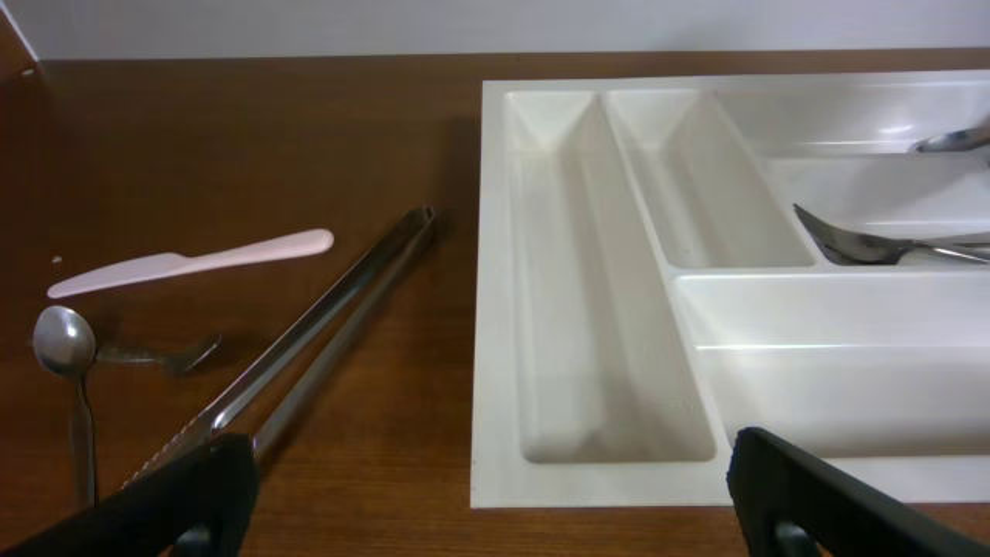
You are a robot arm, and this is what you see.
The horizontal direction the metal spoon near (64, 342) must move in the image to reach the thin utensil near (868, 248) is right.
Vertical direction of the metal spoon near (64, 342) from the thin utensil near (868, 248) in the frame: down
